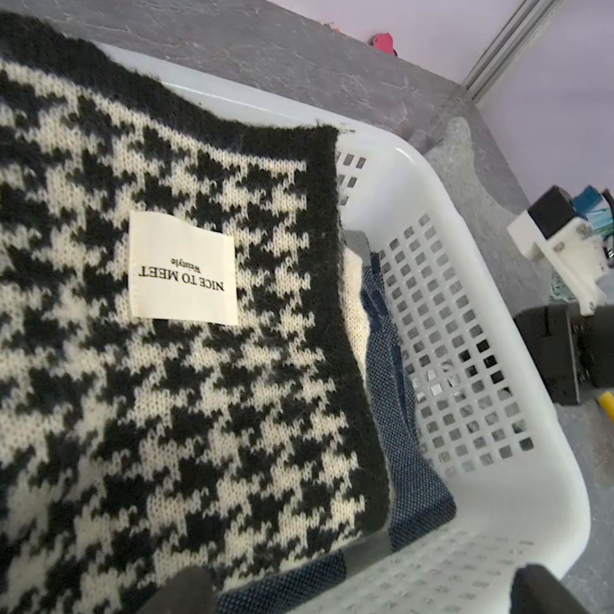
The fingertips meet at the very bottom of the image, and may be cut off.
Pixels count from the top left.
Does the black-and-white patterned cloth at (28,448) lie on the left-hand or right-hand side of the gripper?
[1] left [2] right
[1] left
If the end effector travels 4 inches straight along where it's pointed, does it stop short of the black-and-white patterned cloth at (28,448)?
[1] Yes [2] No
[2] No
